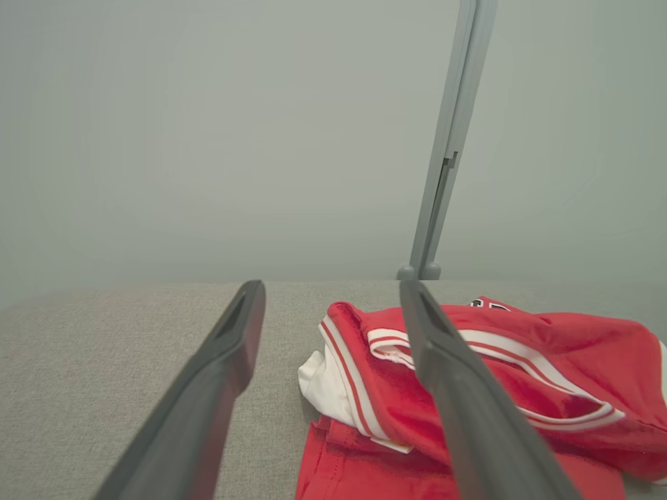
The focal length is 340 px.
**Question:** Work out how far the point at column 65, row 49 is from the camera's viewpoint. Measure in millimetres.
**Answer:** about 546 mm

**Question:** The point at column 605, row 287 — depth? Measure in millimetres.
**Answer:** about 520 mm

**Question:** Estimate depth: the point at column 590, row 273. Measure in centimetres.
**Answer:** about 89 cm

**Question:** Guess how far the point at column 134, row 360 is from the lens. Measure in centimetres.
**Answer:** about 31 cm

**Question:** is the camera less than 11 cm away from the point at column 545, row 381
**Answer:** no

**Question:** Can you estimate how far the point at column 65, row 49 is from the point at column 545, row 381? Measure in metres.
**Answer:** about 0.78 m

